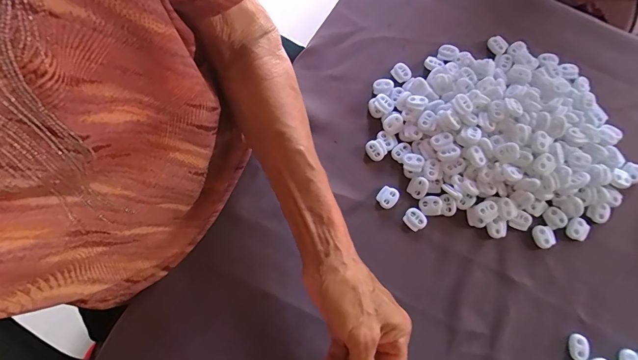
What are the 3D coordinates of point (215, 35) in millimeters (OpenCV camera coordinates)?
(-82, -114, 278)

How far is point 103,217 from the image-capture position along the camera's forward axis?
0.273m

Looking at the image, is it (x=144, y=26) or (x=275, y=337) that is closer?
(x=144, y=26)

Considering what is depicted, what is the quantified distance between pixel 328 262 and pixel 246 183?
14.5 centimetres

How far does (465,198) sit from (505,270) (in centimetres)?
7.8

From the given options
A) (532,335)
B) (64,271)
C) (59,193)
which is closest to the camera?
(59,193)

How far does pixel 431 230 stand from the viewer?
1.158 ft

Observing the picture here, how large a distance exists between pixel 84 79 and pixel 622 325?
1.527 feet

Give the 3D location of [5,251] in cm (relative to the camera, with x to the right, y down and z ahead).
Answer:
(-19.0, 4.3, 21.4)

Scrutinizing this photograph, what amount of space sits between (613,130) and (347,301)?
0.331m

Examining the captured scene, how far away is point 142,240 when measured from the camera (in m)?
0.312

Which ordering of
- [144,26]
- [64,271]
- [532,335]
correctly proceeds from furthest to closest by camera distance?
[532,335]
[64,271]
[144,26]

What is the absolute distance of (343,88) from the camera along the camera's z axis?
40.0 cm

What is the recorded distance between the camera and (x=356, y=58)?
1.330 feet

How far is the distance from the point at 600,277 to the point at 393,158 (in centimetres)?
22.5

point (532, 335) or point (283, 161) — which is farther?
point (532, 335)

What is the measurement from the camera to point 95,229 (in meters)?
0.273

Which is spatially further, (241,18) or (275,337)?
(275,337)

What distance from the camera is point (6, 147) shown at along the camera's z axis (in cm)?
18.2

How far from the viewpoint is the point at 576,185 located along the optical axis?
342 millimetres

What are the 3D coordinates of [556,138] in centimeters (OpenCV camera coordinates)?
(23.2, -4.0, 34.5)

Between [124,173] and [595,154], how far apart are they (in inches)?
16.87

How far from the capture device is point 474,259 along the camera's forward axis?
34.4 cm
